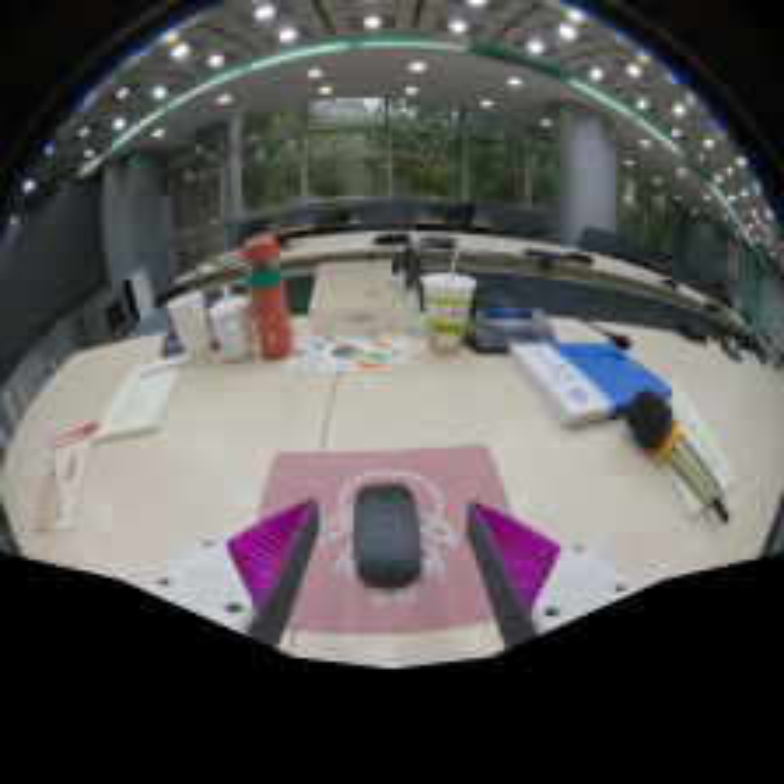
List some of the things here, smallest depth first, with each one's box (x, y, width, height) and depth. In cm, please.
1. black computer mouse: [354, 483, 66, 105], 24.1 cm
2. pink mouse pad: [259, 444, 252, 190], 31.8 cm
3. white paper booklet: [94, 357, 92, 84], 41.9 cm
4. blue and white book: [508, 343, 164, 84], 42.1 cm
5. red bottle: [242, 234, 52, 126], 45.3 cm
6. green and white cup: [420, 273, 56, 84], 46.2 cm
7. white paper cup: [168, 294, 42, 70], 46.8 cm
8. white mug: [210, 287, 46, 73], 48.3 cm
9. sticker sheet: [287, 332, 123, 42], 55.9 cm
10. beige box: [308, 259, 112, 77], 61.8 cm
11. black microphone: [525, 248, 67, 18], 150.6 cm

